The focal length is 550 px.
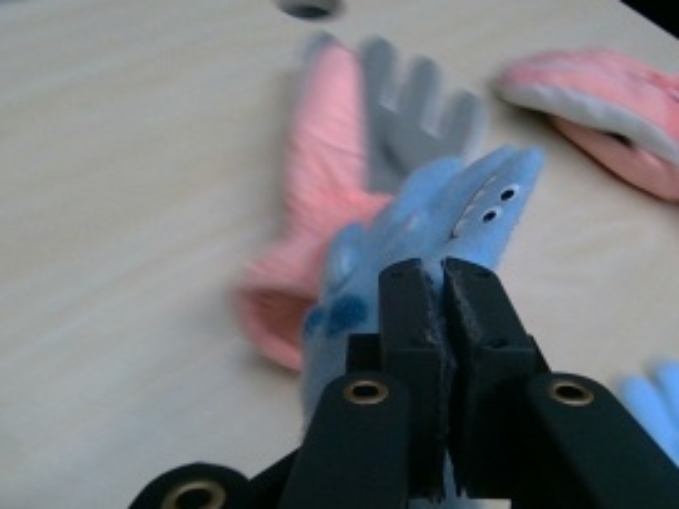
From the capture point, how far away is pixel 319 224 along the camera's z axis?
0.746ft

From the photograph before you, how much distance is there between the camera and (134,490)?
0.209 meters

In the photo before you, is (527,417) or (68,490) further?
(68,490)

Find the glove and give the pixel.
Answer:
(454, 206)

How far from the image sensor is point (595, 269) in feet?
0.951

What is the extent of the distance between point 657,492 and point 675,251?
0.994 feet

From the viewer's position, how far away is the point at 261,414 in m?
0.228

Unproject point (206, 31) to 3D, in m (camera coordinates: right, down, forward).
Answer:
(-0.087, -0.148, 0.373)

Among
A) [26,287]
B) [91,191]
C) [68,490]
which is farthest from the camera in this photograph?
[91,191]

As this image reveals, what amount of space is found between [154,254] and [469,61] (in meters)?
0.258

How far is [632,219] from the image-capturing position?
0.316 m

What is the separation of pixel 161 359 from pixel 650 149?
285mm

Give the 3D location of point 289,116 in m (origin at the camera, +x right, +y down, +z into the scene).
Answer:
(-0.029, -0.083, 0.336)

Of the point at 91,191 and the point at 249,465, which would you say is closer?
the point at 249,465

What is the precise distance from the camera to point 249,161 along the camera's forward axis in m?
0.311

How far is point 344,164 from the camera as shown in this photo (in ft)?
0.820

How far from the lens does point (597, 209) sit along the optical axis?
1.041 ft

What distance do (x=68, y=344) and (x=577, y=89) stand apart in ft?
0.968
